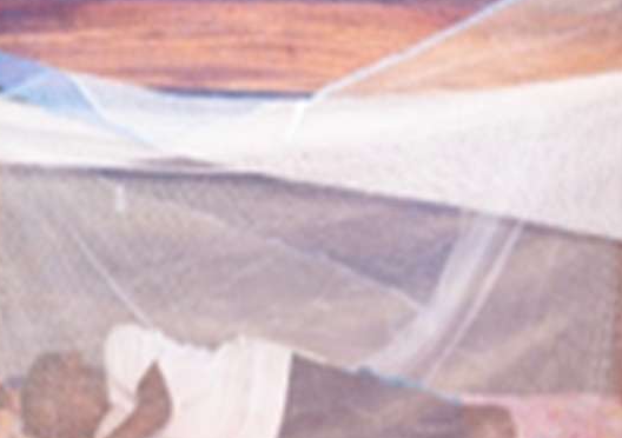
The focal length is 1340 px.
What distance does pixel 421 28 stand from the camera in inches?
63.0

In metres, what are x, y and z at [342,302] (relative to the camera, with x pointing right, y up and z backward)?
(0.04, -0.10, -1.70)

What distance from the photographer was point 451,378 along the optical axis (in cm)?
170

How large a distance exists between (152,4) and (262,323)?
0.43 m

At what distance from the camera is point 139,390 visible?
167cm

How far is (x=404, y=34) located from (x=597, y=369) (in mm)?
497

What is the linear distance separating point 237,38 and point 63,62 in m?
0.21

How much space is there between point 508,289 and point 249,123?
0.39m

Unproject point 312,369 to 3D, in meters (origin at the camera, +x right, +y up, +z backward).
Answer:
(0.00, -0.19, -1.72)

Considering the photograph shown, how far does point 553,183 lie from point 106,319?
22.4 inches

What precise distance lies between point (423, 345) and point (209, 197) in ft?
1.07

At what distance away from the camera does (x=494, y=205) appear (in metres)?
1.62

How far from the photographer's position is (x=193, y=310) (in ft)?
5.48

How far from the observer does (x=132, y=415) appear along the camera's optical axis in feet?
5.55

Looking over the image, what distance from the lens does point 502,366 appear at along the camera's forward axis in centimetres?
171

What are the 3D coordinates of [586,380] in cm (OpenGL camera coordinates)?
(35, -20, -173)

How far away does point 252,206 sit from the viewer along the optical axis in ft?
5.32

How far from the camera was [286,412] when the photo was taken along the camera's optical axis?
1.72 metres
